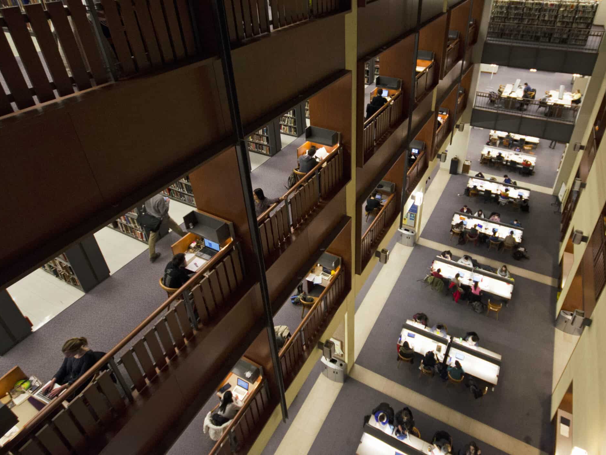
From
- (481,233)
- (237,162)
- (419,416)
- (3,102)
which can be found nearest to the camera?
(3,102)

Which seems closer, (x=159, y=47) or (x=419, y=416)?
(x=159, y=47)

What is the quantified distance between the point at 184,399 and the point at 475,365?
8.06 m

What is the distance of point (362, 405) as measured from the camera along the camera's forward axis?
33.1 feet

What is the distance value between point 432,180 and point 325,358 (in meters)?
11.7

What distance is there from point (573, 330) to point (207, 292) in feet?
34.1

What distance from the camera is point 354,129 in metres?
7.19

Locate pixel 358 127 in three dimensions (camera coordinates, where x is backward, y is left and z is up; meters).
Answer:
(-7.22, -0.99, 1.80)

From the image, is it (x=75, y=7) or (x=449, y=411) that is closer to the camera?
(x=75, y=7)

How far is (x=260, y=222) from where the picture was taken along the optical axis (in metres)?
5.49

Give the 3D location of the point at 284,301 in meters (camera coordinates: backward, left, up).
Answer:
(-6.44, 0.30, -1.17)

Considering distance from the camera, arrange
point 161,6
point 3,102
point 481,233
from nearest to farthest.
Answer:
point 3,102
point 161,6
point 481,233

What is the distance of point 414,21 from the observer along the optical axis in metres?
8.75

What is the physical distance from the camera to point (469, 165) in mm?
18346

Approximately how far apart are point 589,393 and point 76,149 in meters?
8.71

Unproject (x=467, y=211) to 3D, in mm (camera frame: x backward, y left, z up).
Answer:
(-15510, -6375, 609)

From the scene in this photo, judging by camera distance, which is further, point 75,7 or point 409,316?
point 409,316

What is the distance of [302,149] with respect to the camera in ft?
39.6

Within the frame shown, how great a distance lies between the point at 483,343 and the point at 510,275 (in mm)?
3119

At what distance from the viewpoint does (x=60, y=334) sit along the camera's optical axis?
958cm

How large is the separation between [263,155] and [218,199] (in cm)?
1244

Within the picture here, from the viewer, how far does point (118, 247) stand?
12351 mm

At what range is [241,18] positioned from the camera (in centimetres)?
432
